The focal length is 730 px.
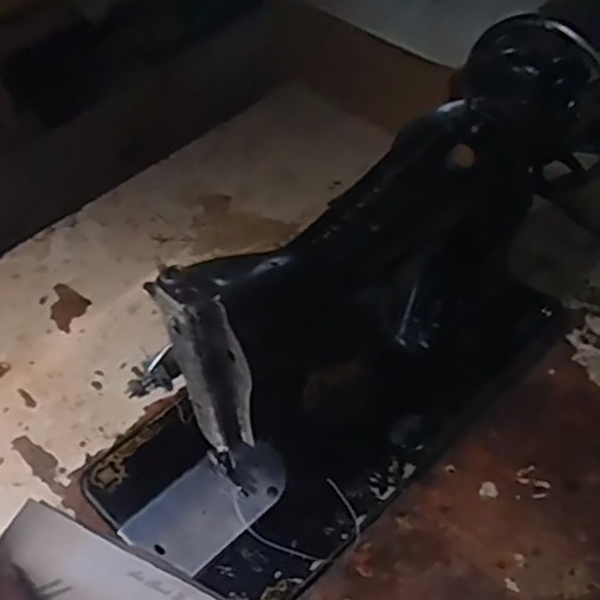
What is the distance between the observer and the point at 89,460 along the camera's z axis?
20.93 inches

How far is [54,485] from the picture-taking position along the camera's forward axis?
52.0 centimetres

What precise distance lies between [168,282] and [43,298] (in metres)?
0.310

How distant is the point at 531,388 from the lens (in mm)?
556

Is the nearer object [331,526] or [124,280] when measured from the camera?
[331,526]

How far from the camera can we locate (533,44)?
1.676 ft

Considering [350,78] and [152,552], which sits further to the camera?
[350,78]

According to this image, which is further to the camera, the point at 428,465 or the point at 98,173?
the point at 98,173

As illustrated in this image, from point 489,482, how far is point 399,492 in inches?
2.50

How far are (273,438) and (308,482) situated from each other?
0.042 meters

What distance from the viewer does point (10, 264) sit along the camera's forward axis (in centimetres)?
67.9

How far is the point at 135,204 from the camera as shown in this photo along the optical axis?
2.363ft

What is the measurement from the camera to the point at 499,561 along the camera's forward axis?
45.8 centimetres

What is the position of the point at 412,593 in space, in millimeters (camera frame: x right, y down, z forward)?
(71, 185, 444)

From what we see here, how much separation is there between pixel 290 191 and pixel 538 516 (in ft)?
1.318

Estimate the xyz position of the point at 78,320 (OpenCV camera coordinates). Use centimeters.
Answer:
(-18.7, 1.8, 62.6)

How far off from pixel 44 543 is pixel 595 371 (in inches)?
16.62

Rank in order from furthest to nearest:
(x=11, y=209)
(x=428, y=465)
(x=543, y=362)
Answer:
(x=11, y=209) > (x=543, y=362) > (x=428, y=465)

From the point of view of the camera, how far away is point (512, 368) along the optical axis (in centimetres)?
56.5

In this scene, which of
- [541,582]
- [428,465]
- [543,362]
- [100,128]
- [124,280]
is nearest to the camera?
[541,582]

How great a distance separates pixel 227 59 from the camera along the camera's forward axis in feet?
2.780

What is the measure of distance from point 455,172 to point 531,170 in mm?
154

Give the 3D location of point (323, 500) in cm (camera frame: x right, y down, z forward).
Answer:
(1.6, 13.9, 49.6)
